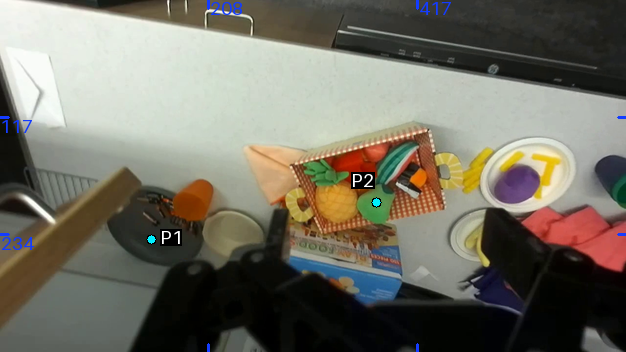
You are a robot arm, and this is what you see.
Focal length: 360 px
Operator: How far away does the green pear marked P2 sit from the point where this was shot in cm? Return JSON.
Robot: {"answer_cm": 70.5}
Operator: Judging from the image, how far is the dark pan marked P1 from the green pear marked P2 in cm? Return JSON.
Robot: {"answer_cm": 62.0}
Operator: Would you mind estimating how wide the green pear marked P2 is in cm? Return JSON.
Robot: {"answer_cm": 6.7}
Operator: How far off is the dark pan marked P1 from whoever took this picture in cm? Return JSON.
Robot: {"answer_cm": 95.6}
